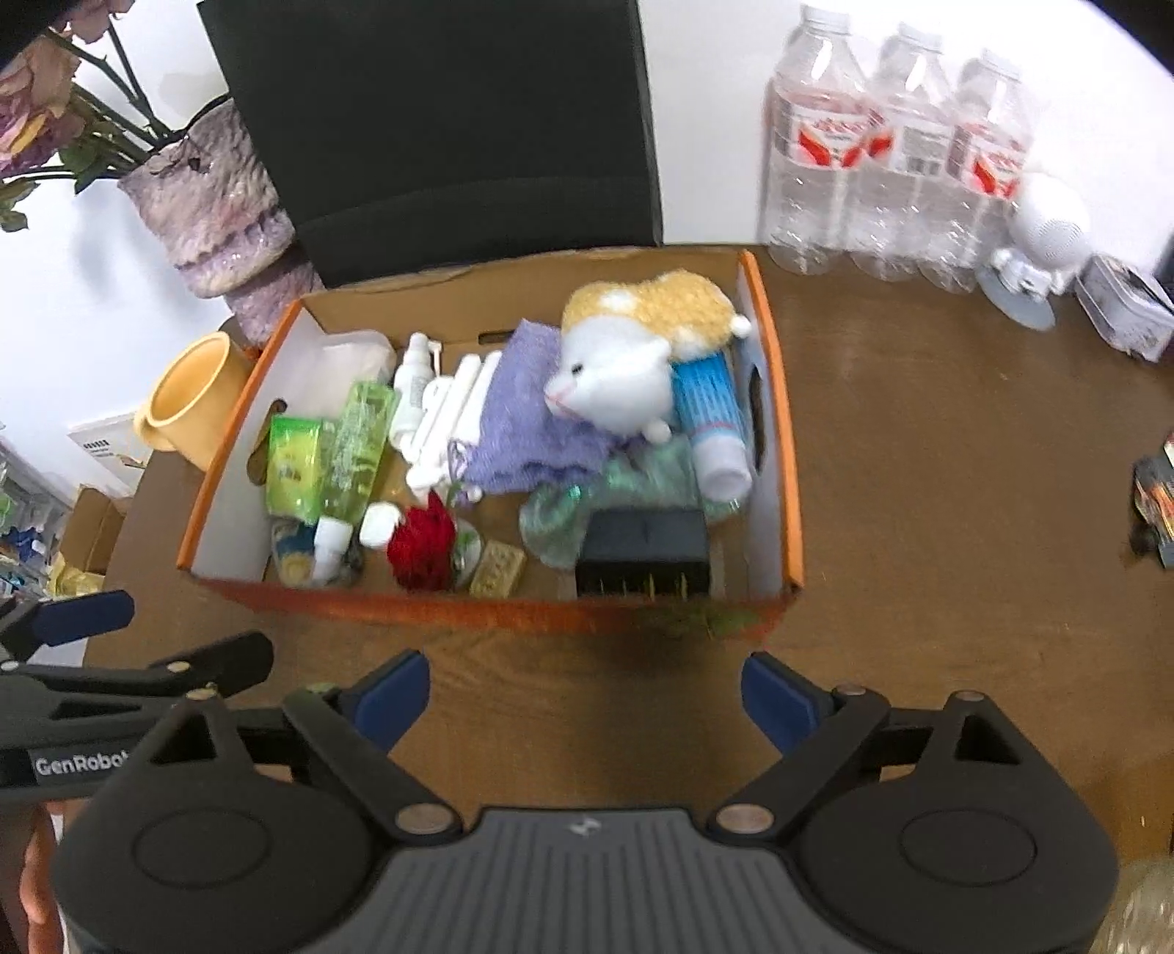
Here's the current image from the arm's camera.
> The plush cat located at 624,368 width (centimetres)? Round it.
~6 centimetres
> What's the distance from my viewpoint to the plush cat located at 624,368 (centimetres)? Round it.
~25 centimetres
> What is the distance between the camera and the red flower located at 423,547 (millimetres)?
~262 millimetres
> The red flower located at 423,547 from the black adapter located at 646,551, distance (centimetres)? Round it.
~11 centimetres
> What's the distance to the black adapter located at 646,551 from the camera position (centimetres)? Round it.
~24 centimetres
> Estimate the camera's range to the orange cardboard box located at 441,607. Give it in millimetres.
~240 millimetres
